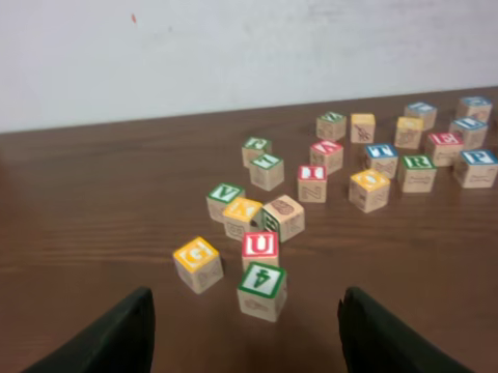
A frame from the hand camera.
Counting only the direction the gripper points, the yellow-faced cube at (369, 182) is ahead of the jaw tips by 239 millimeters.
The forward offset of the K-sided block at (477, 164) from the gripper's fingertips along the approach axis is 253 millimeters.
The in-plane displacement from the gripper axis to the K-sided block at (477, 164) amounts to 243 millimeters to the right and 60 millimeters down.
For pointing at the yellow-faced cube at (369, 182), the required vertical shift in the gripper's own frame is down.
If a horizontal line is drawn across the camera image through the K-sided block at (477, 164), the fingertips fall below it.
